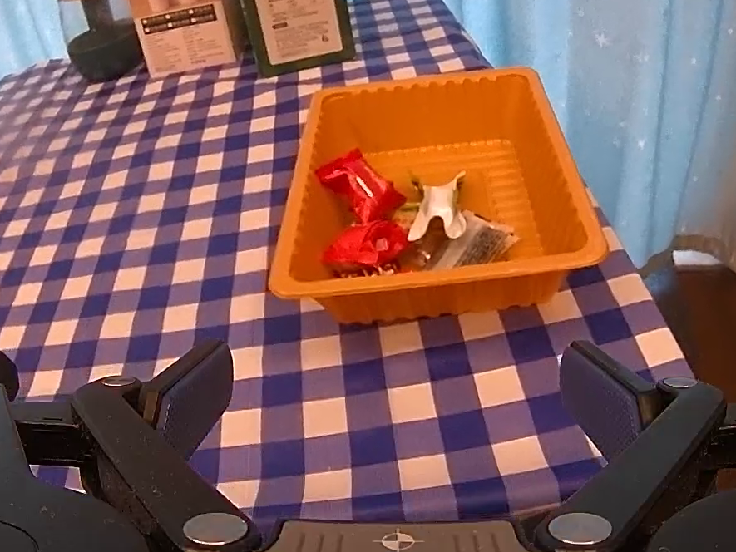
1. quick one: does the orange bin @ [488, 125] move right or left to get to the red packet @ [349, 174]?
Left
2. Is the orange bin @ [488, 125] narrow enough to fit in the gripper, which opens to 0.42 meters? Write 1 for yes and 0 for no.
1
